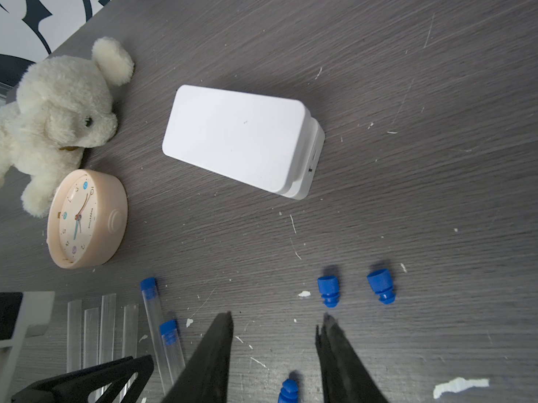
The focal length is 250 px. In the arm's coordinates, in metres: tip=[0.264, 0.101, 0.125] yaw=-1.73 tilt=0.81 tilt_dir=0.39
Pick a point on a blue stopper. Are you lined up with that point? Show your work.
Blue stopper: at (379, 278)
Spot straight below the gripper: (356, 281)
Error right in the image: about 0.019 m
Error up in the image: about 0.005 m
Image right, in the arm's axes = (cos(yaw), sin(yaw)) = (cos(-1.73), sin(-1.73)) = (-0.159, -0.987)
Image up, in the arm's axes = (-sin(yaw), cos(yaw)) = (0.987, -0.159)
Move = error right * image right + error up * image up = 0.019 * (-0.159, -0.987) + 0.005 * (0.987, -0.159) = (0.002, -0.020) m
Target = tip + move = (0.264, 0.101) + (0.002, -0.020) = (0.266, 0.081) m
Distance to move = sqrt(0.002^2 + (-0.020)^2) = 0.02010 m
Lined up (within 0.02 m)? 0.02010 >= 0.02, so no
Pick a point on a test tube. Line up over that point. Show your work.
Test tube: at (169, 329)
Spot straight below the gripper: (356, 281)
Error right in the image: about -0.198 m
Error up in the image: about -0.059 m
Image right, in the arm's axes = (cos(yaw), sin(yaw)) = (cos(-1.73), sin(-1.73)) = (-0.159, -0.987)
Image up, in the arm's axes = (-sin(yaw), cos(yaw)) = (0.987, -0.159)
Move = error right * image right + error up * image up = -0.198 * (-0.159, -0.987) + (-0.059) * (0.987, -0.159) = (-0.027, 0.205) m
Target = tip + move = (0.264, 0.101) + (-0.027, 0.205) = (0.237, 0.306) m
Distance to move = sqrt((-0.027)^2 + 0.205^2) = 0.207 m
Lined up before moving (within 0.02 m)? 0.207 >= 0.02, so no
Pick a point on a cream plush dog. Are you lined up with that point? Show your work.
Cream plush dog: at (35, 135)
Spot straight below the gripper: (356, 281)
Error right in the image: about -0.338 m
Error up in the image: about 0.140 m
Image right, in the arm's axes = (cos(yaw), sin(yaw)) = (cos(-1.73), sin(-1.73)) = (-0.159, -0.987)
Image up, in the arm's axes = (-sin(yaw), cos(yaw)) = (0.987, -0.159)
Move = error right * image right + error up * image up = -0.338 * (-0.159, -0.987) + 0.140 * (0.987, -0.159) = (0.192, 0.311) m
Target = tip + move = (0.264, 0.101) + (0.192, 0.311) = (0.456, 0.412) m
Distance to move = sqrt(0.192^2 + 0.311^2) = 0.365 m
Lined up (within 0.02 m)? 0.365 >= 0.02, so no
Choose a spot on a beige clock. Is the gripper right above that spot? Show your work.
Beige clock: at (86, 224)
Spot straight below the gripper: (356, 281)
Error right in the image: about -0.327 m
Error up in the image: about 0.047 m
Image right, in the arm's axes = (cos(yaw), sin(yaw)) = (cos(-1.73), sin(-1.73)) = (-0.159, -0.987)
Image up, in the arm's axes = (-sin(yaw), cos(yaw)) = (0.987, -0.159)
Move = error right * image right + error up * image up = -0.327 * (-0.159, -0.987) + 0.047 * (0.987, -0.159) = (0.098, 0.315) m
Target = tip + move = (0.264, 0.101) + (0.098, 0.315) = (0.362, 0.416) m
Distance to move = sqrt(0.098^2 + 0.315^2) = 0.330 m
Lined up (within 0.02 m)? 0.330 >= 0.02, so no
